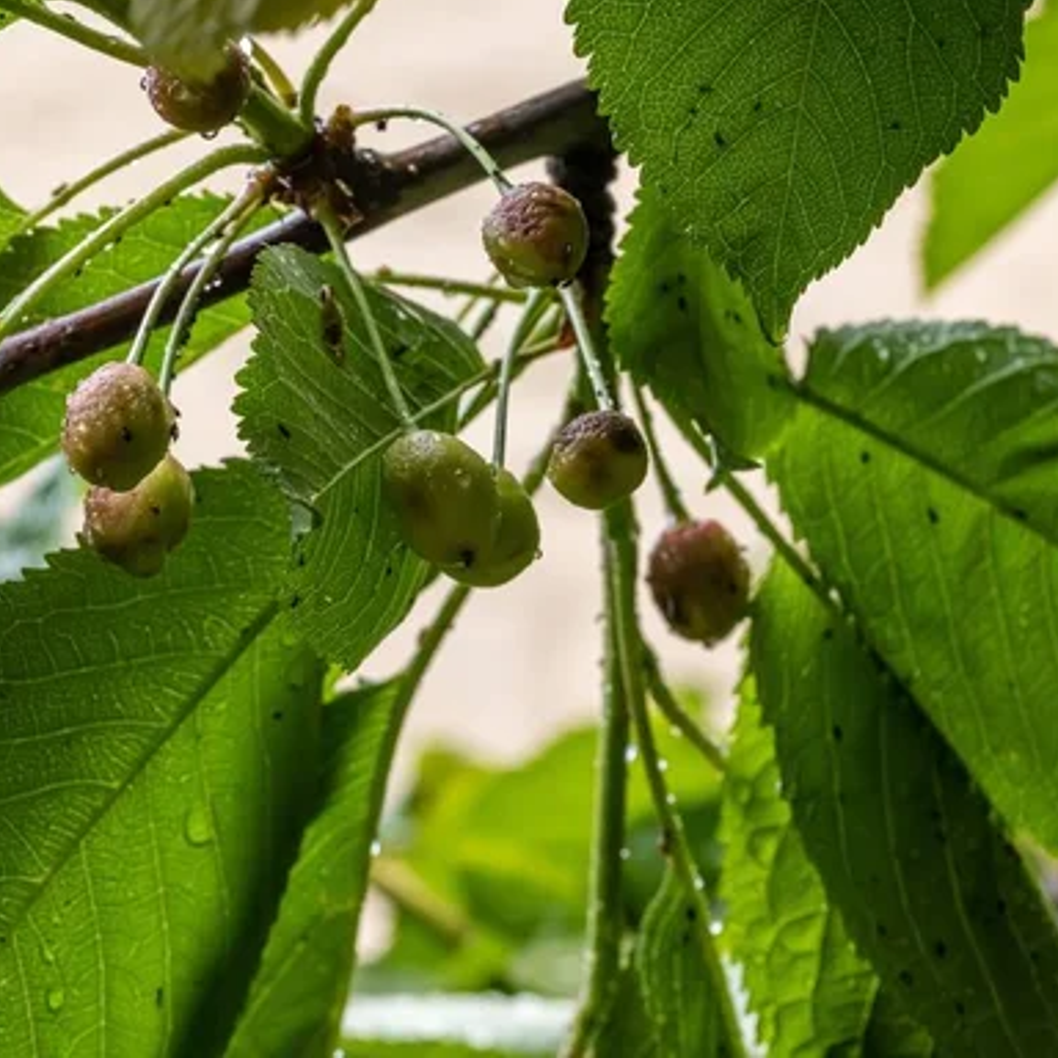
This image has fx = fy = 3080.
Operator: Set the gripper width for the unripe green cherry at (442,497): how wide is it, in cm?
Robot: 1.1 cm
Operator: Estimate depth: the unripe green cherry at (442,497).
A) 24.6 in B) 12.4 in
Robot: B
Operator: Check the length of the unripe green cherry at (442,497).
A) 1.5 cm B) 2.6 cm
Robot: A
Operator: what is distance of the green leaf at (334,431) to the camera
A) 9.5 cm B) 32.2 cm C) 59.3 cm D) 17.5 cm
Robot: B
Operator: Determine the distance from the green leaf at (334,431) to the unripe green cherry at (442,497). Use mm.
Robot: 15 mm
